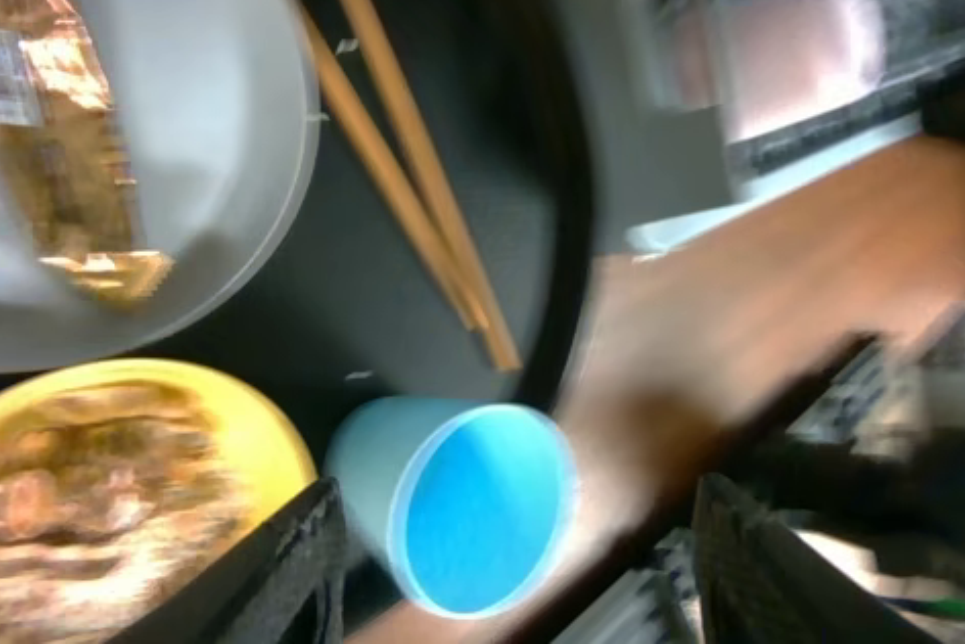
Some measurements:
If the gold-brown wrapper near (29, 78) stays put and the cup near (448, 467) is nudged sideways toward it, is the cup near (448, 467) nudged right or left? -> Left.
Someone behind the camera has a finger on the cup near (448, 467). Should I tell them to slide it left or right to reach the gold-brown wrapper near (29, 78)? -> Left.
